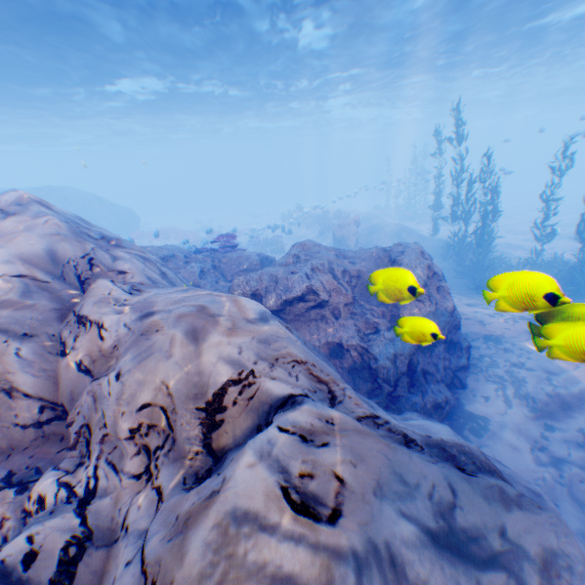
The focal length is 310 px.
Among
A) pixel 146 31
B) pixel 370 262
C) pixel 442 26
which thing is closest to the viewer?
pixel 370 262

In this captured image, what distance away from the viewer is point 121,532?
212 centimetres

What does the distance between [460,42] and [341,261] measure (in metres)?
21.2

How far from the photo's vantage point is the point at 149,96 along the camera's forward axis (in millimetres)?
25911

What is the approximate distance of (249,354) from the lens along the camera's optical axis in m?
2.68

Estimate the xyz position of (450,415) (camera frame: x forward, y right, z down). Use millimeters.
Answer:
(6794, 3434, 2684)

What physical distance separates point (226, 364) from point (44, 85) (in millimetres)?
28923

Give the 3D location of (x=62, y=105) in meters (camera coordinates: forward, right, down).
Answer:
(26.47, -19.51, -15.74)

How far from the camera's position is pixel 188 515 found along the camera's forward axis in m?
1.60

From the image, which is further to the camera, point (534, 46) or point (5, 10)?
point (534, 46)

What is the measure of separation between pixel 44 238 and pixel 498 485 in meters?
5.81

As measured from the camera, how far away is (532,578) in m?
1.48

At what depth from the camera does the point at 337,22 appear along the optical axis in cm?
1628

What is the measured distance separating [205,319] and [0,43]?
2202 cm

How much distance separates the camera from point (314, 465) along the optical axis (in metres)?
1.64

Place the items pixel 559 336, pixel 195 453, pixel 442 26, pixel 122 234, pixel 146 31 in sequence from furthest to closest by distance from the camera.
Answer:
pixel 122 234 > pixel 442 26 > pixel 146 31 > pixel 559 336 > pixel 195 453

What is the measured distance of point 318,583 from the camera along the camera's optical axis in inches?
49.2

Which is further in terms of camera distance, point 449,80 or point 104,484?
point 449,80

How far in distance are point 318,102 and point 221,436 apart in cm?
3733

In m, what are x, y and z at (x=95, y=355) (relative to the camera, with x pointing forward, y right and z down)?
(3.18, -2.04, 0.66)

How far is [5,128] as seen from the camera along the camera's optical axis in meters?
32.7

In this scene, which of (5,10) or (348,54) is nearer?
(5,10)

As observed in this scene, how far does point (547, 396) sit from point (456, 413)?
2200mm
